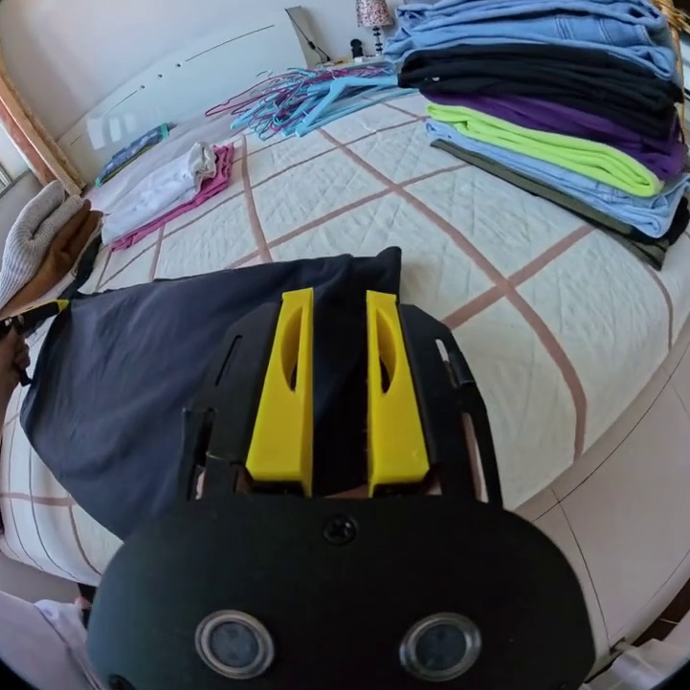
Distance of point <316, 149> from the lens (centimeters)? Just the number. 39.9
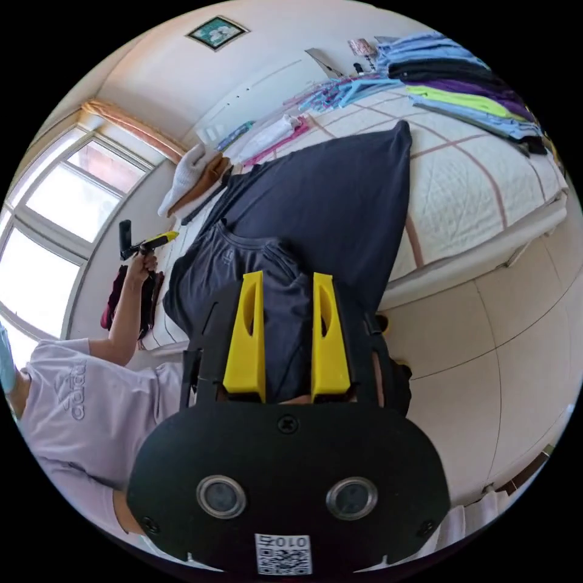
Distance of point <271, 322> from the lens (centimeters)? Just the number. 22.6
